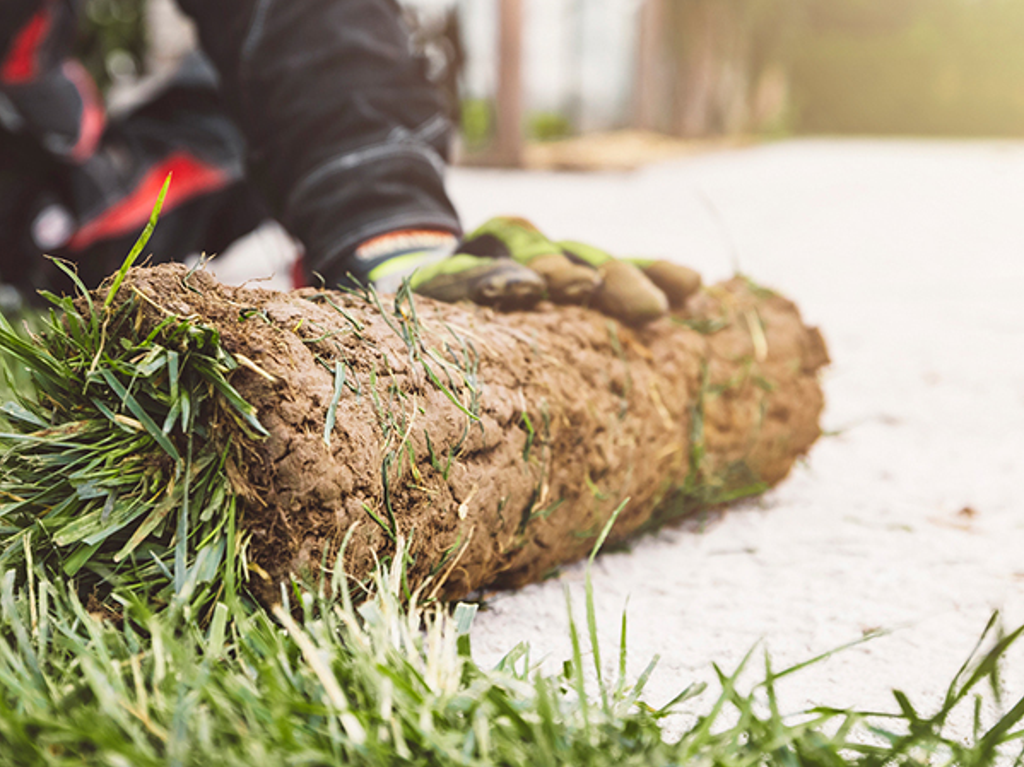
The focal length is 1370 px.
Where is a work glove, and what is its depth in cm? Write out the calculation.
Pixel: (525, 272)
Opposite edges: (358, 251), (696, 289)
Span in pixels = √((696 - 358)² + (289 - 251)²) = 340 px
Real span ≈ 17.0 cm
Depth = focal length · real span / span in pixels = 1370 · 17.0 / 340 = 68.5 cm
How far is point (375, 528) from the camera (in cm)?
54.9
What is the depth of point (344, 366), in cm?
55.3
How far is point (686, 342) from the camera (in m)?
0.693
